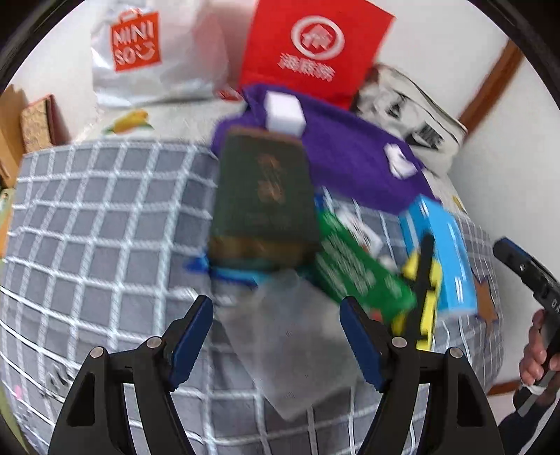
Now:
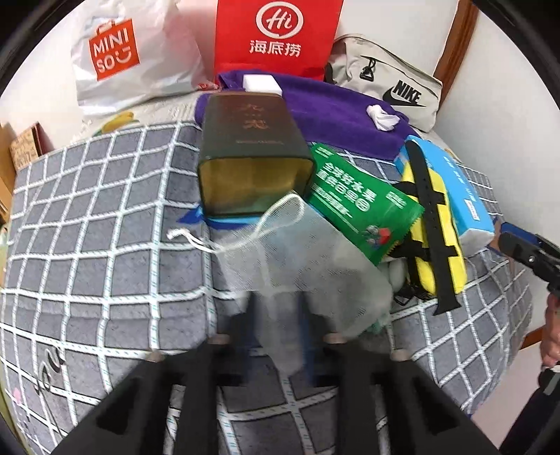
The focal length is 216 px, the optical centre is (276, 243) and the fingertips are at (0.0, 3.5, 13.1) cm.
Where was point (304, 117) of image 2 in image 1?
[321, 164]
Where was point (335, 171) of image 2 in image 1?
[340, 244]
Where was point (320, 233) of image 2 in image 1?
[313, 311]
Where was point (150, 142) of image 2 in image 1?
[161, 165]
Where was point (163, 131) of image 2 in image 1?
[176, 155]
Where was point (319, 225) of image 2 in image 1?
[314, 305]
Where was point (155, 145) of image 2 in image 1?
[166, 168]
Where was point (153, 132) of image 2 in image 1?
[165, 153]
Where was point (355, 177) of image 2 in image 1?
[358, 255]
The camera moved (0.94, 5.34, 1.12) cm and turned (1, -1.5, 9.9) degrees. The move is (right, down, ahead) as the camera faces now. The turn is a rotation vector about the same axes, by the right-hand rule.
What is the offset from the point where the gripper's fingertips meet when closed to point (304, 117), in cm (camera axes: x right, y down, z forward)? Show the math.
In image 1: (321, 164)
Lens distortion: too large to triangulate
Depth by eye ≈ 21.7 cm
Right of the camera ≈ 3.3 cm
Down from the camera ≈ -14.6 cm
From the fingertips = (right, down, depth) − fingertips = (3.3, -14.6, 21.7) − (0.0, 3.5, 13.1) = (3.3, -18.1, 8.6) cm
Would closing now pinch that exact spot? no
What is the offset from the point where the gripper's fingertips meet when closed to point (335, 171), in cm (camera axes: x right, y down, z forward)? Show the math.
In image 1: (340, 244)
Lens distortion: small
Without the rotation = (340, 244) rotated by (-1, 1.5, -9.9) degrees = (346, 236)
Disparity in y = 236 − 171 = 65 px
Pixels from centre = 236 − 243 = -7 px
Depth = (focal length × move down − pixels from centre × move ahead) ÷ disparity = (216 × 5.34 − (-7) × 1.12) ÷ 65 = (1153.44 − (-7.84)) ÷ 65 = 1161.28 ÷ 65 = 17.9 cm
Right of the camera ≈ 5.3 cm
Down from the camera ≈ -6.4 cm
From the fingertips = (right, down, depth) − fingertips = (5.3, -6.4, 17.9) − (0.0, 3.5, 13.1) = (5.3, -9.9, 4.8) cm
Would closing now pinch that exact spot? no
